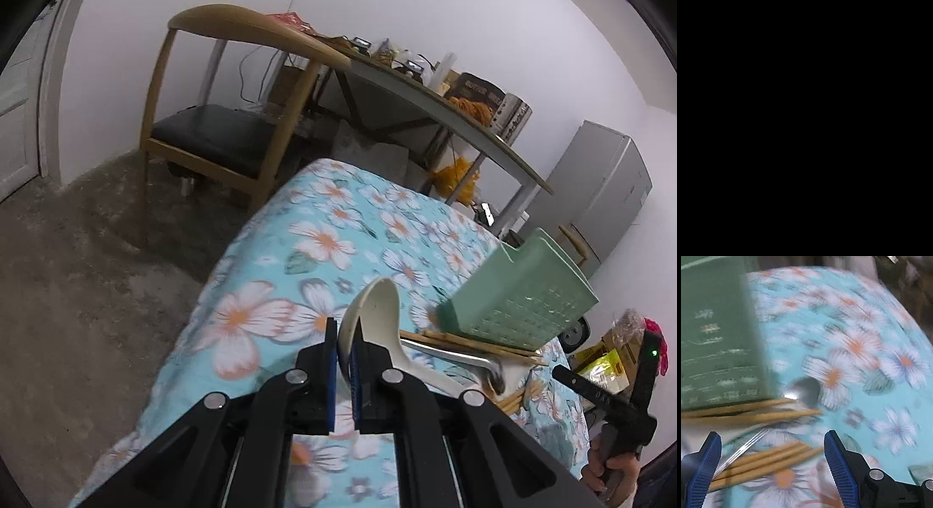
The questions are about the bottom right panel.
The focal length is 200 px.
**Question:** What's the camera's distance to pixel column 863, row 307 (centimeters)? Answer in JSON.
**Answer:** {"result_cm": 27.5}

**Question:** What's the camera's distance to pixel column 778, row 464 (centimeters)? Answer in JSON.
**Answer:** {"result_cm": 14.1}

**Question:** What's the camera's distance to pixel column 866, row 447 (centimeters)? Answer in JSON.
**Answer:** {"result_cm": 14.7}

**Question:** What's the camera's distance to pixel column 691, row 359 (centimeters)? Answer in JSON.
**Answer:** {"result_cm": 11.3}

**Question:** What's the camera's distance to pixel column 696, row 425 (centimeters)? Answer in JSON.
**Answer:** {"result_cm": 15.6}

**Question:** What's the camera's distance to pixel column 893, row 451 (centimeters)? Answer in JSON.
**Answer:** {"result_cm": 14.3}

